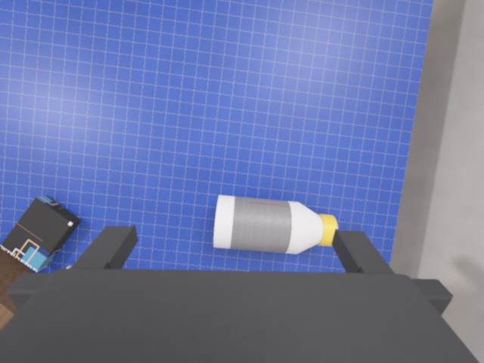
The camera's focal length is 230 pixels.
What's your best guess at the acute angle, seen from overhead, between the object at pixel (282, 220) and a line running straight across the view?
5 deg
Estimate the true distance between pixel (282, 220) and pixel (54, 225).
222 mm
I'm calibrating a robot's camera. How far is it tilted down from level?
86 deg
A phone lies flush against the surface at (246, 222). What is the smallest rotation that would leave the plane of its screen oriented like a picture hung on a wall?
75 deg
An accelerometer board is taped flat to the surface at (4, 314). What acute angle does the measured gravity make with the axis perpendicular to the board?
1 deg
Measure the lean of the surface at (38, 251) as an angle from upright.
90 deg
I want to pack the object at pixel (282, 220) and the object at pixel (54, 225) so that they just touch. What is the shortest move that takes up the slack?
142 mm
